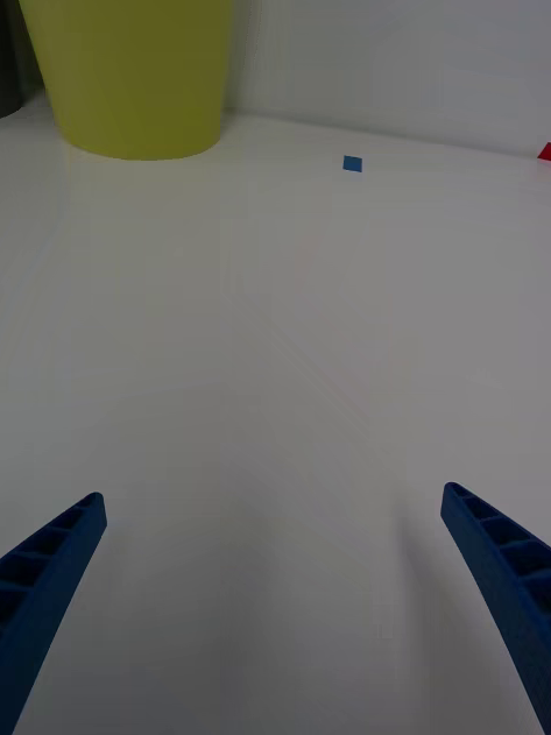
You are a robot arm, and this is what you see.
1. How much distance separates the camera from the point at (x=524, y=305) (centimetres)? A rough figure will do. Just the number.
31
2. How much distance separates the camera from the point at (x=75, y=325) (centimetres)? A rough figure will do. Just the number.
25
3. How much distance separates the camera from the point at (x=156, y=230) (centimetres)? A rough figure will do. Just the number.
33
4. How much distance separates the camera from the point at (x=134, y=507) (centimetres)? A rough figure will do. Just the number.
18
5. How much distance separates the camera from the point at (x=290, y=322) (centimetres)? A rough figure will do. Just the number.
27
